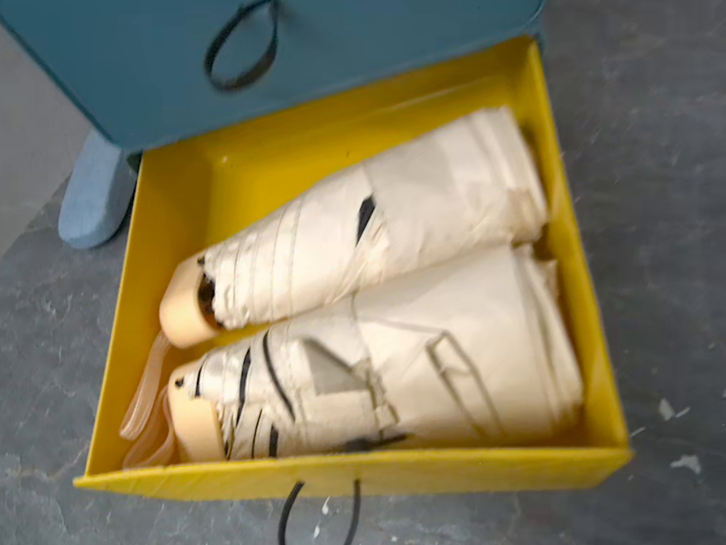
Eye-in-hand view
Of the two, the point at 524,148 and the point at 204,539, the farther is the point at 204,539.
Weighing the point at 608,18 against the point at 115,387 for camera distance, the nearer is the point at 115,387.
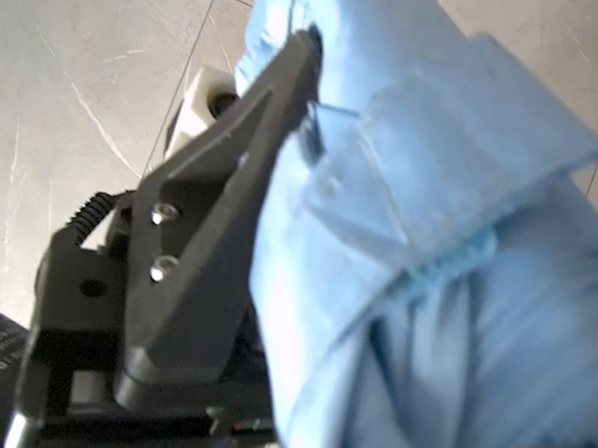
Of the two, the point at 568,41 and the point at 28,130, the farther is the point at 28,130.
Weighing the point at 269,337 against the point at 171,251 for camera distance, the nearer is the point at 269,337.
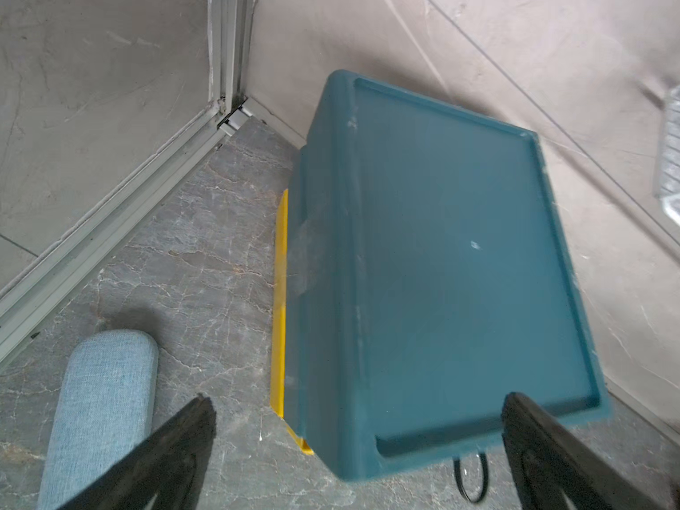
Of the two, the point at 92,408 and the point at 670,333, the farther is the point at 670,333.
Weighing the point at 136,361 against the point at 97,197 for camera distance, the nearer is the point at 136,361.
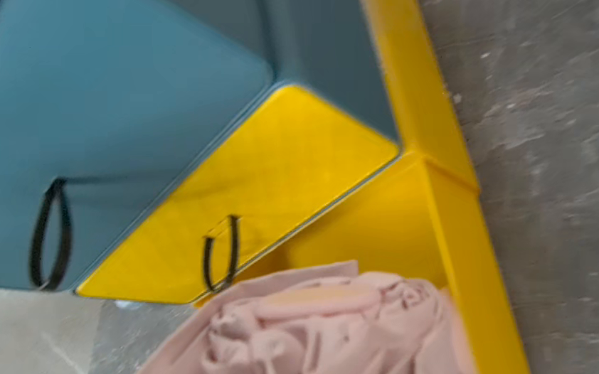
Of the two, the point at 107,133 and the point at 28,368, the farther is the point at 28,368.
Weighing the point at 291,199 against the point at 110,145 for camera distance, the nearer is the point at 110,145.
